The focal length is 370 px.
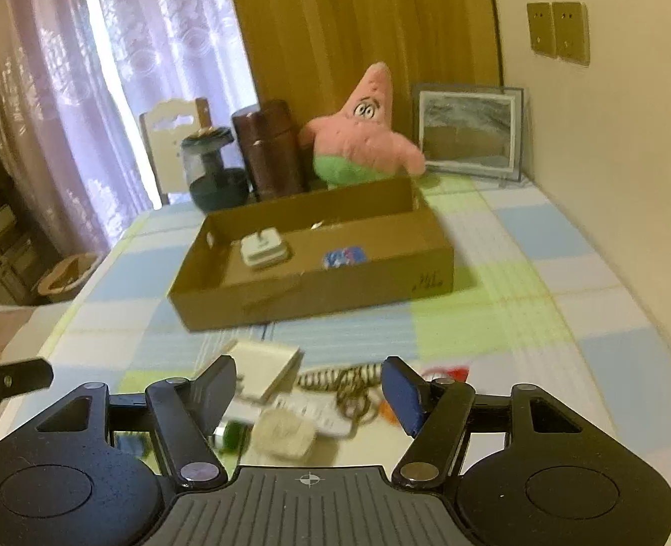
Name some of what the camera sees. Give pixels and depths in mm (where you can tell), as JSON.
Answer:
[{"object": "shallow cardboard box", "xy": [310, 293], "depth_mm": 419}, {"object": "striped hair tie", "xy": [340, 378]}, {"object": "white flat case", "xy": [267, 368], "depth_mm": 373}, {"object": "white plug adapter", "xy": [264, 249], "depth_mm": 527}, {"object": "small blue packet", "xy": [344, 256]}]

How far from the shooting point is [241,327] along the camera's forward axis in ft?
1.473

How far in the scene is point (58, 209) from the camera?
1.693 meters

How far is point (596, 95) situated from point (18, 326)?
65.08 inches

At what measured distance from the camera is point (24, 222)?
1716mm

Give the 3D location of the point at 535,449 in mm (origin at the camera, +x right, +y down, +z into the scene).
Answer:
(40, 34, 60)

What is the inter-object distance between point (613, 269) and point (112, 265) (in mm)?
829

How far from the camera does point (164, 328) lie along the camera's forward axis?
1.518 feet

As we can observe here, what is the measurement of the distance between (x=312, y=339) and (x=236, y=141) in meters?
0.444

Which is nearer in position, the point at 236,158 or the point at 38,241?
the point at 236,158

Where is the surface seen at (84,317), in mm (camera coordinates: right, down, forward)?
(-405, 73, 506)

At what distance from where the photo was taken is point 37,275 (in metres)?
1.772

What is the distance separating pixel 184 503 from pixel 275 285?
367mm

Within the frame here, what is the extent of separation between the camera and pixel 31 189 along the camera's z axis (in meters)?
1.603

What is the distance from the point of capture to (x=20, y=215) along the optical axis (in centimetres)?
167.8

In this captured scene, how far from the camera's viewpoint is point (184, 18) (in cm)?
120.0

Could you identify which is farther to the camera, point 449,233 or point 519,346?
point 449,233
